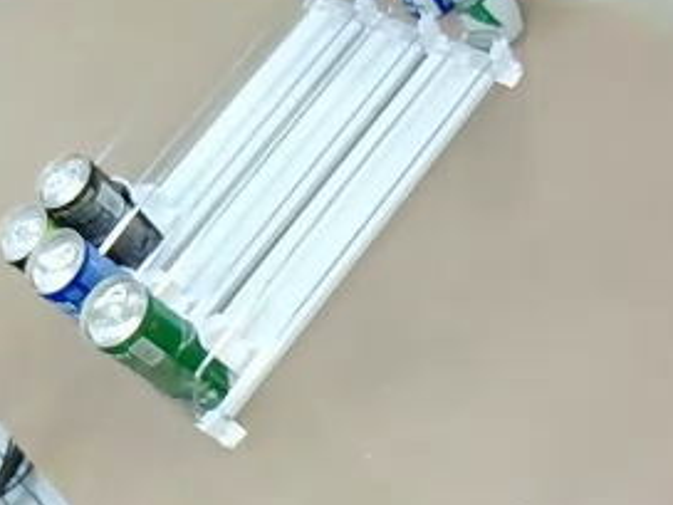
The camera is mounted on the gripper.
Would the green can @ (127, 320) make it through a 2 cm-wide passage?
No
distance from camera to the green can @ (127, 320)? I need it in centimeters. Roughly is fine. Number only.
57
